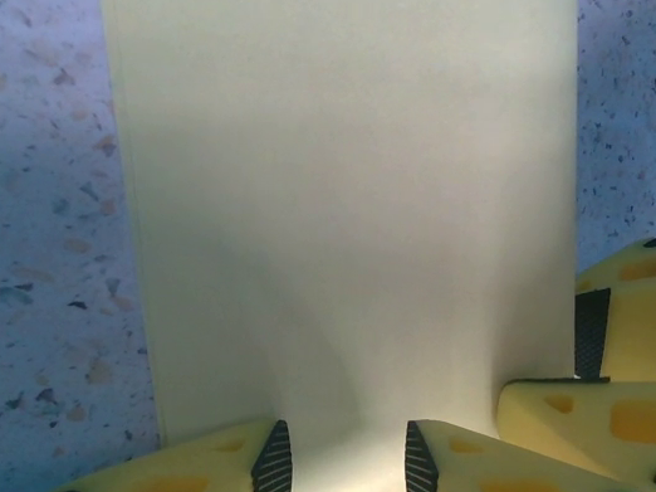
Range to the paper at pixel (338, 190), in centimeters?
It's about 9.4 cm away.

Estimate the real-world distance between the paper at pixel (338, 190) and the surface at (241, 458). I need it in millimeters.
Roughly 50 mm in a straight line.

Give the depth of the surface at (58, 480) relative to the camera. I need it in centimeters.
Estimated at 7.4 cm.

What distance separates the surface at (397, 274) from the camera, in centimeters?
About 10.3 cm from the camera.

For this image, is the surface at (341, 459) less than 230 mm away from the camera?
yes

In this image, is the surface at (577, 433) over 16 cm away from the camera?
no

